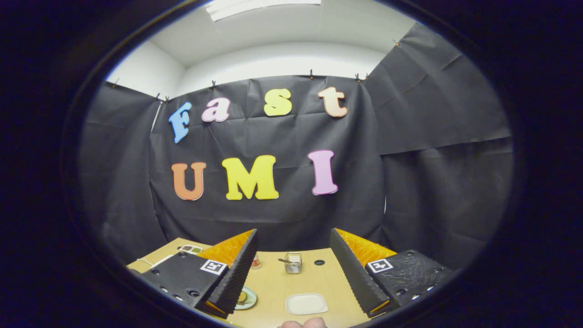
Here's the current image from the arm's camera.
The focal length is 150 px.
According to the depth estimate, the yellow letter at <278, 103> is 93 cm from the camera.
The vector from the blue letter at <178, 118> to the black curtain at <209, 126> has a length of 37 cm.
